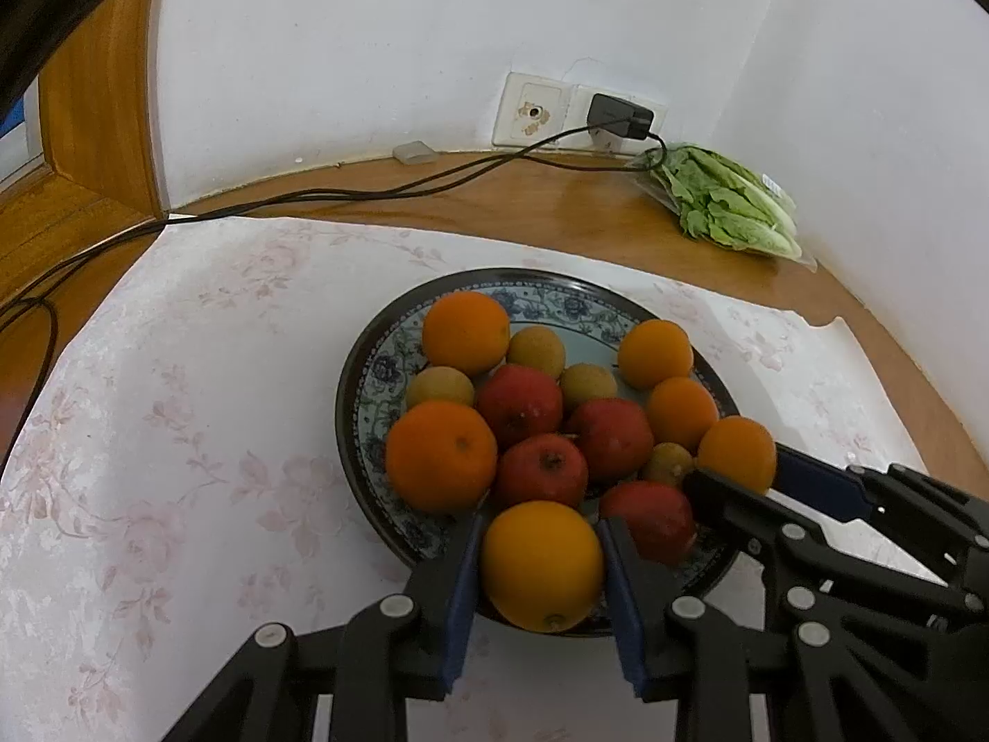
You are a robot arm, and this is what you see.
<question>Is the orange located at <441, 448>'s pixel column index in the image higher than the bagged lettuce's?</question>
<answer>no</answer>
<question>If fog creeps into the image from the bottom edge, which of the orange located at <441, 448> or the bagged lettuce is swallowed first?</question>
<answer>the orange</answer>
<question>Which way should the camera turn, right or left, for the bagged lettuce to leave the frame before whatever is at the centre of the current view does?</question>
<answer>left</answer>
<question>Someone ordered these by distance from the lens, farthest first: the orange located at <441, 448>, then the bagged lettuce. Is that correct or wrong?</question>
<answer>wrong</answer>
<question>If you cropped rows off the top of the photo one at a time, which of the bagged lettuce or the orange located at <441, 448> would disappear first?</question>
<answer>the bagged lettuce</answer>
